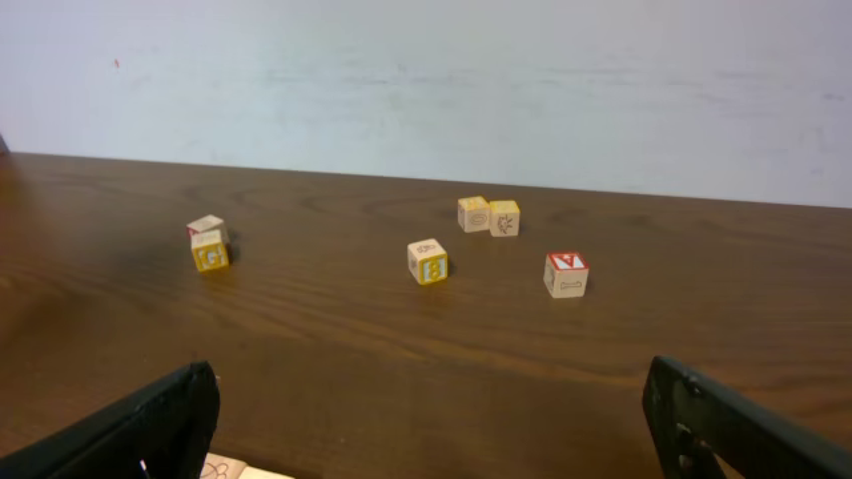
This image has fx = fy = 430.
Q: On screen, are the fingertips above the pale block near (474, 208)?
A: no
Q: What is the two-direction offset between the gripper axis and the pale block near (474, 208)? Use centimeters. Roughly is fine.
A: 6 centimeters to the right, 10 centimeters down
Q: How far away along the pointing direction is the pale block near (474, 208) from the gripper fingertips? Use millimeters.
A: 381 millimeters
